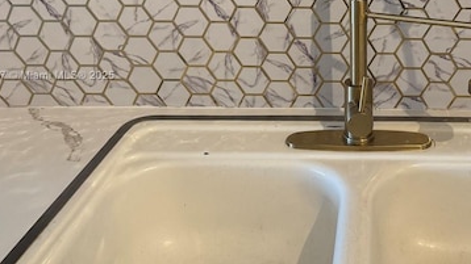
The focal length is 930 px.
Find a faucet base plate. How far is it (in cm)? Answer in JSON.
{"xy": [374, 145], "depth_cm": 142.6}
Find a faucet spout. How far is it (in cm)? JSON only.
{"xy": [358, 40], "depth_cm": 137.0}
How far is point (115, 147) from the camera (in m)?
1.43
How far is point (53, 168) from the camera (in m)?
1.39
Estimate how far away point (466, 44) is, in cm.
149.4
